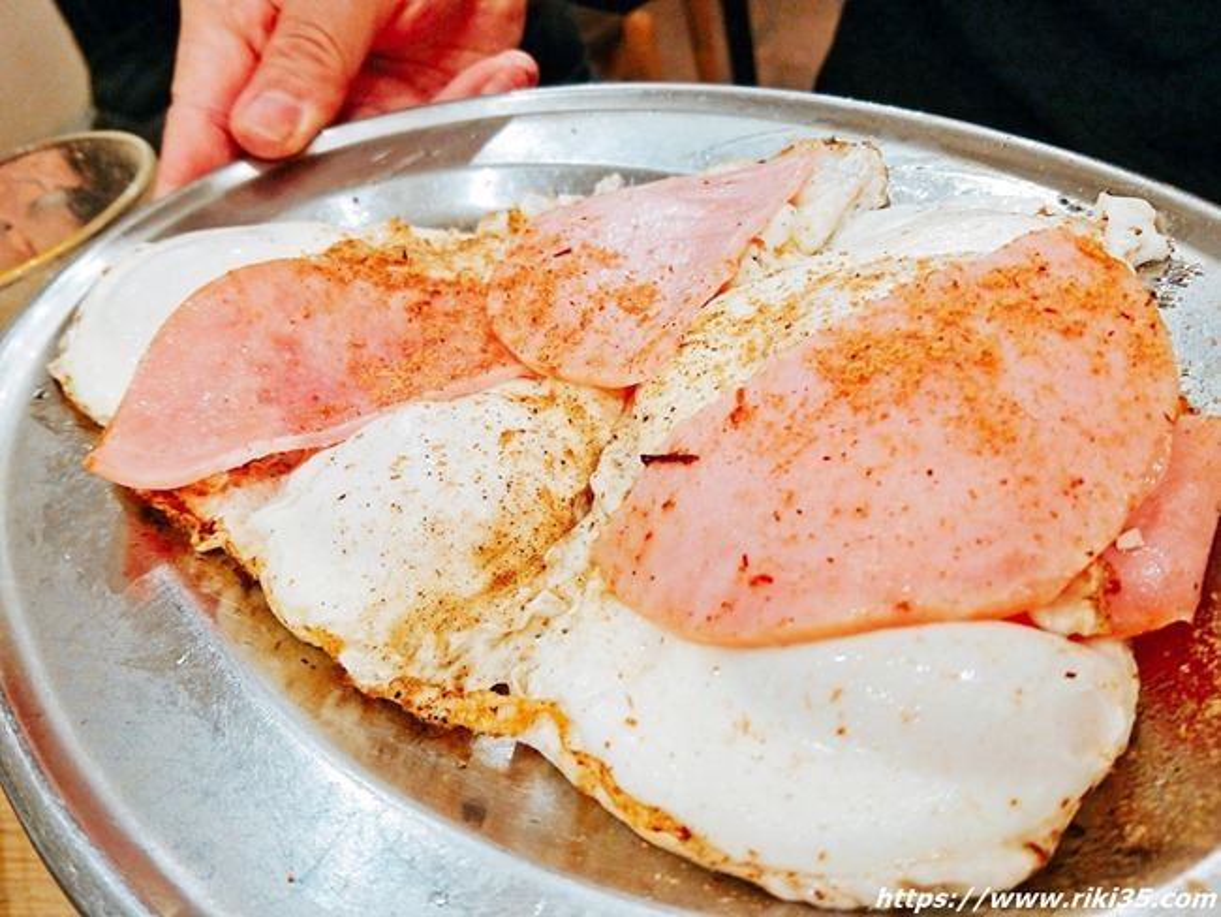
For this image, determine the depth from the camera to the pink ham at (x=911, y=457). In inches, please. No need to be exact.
Roughly 11 inches.
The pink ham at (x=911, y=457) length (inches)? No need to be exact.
That's around 4 inches.
